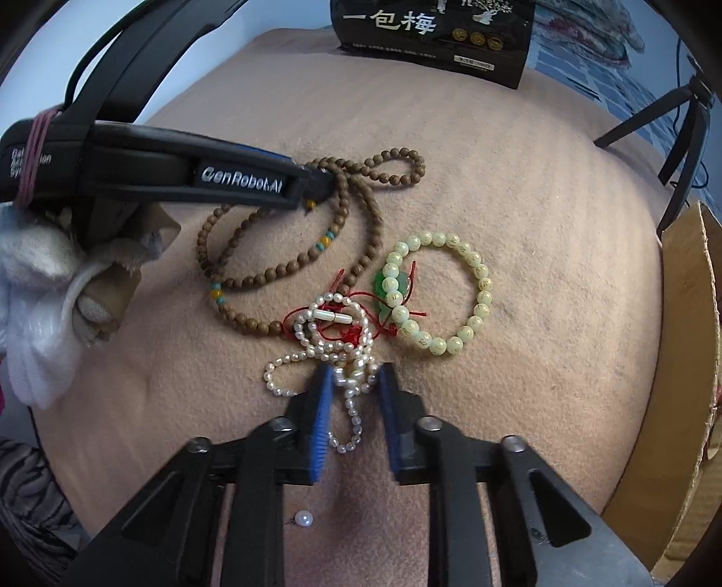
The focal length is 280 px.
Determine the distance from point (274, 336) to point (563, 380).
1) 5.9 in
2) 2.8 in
1)
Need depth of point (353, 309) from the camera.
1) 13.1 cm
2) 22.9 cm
1)
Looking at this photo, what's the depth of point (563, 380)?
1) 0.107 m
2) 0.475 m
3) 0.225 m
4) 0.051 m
1)
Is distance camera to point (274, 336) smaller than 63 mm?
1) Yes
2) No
2)
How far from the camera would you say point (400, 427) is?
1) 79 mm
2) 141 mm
1)
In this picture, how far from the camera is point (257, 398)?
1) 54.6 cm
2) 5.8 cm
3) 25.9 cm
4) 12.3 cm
4)
